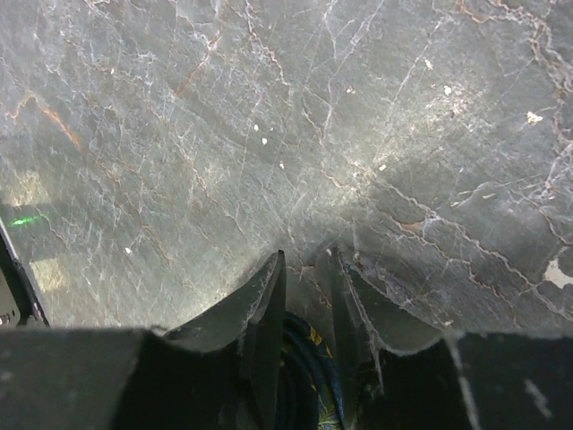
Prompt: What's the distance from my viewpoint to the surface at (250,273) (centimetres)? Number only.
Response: 18.5

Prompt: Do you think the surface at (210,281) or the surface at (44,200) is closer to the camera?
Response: surface at (210,281)

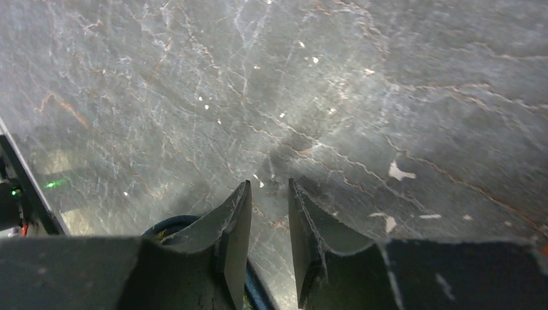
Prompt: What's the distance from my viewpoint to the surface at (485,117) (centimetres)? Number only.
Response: 10.3

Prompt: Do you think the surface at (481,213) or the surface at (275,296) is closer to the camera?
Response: surface at (481,213)

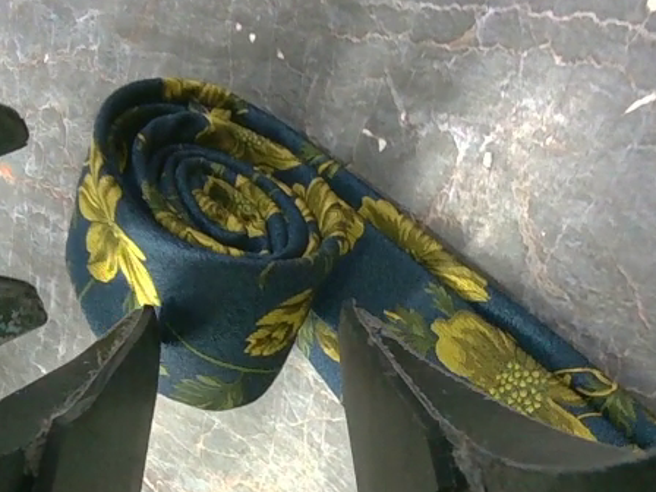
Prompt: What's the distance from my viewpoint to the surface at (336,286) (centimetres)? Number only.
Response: 18.6

